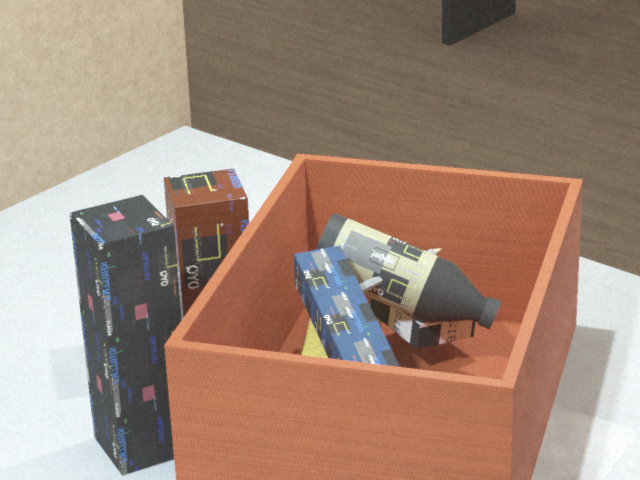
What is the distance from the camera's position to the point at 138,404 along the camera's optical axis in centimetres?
154.8

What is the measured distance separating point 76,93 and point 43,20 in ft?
0.377

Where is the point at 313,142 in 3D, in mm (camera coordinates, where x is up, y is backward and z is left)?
(243, -4224, 16)

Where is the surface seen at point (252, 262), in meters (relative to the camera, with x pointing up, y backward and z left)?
(-0.022, -1.633, 0.065)

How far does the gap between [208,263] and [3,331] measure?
0.276 m

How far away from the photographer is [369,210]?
1782 millimetres

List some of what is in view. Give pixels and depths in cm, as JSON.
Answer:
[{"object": "box", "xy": [127, 326], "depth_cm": 150.8}]

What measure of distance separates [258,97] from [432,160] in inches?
23.98

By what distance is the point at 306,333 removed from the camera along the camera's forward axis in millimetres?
1785

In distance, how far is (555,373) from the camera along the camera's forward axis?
164.8 centimetres

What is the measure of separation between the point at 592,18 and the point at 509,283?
329.6cm

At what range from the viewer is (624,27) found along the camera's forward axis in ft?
15.976

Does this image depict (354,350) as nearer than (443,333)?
Yes

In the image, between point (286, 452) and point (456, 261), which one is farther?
point (456, 261)

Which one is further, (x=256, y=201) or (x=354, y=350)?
(x=256, y=201)

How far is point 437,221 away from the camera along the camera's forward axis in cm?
176.6

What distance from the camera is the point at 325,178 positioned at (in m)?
1.779

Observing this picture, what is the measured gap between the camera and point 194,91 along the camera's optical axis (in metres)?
4.543
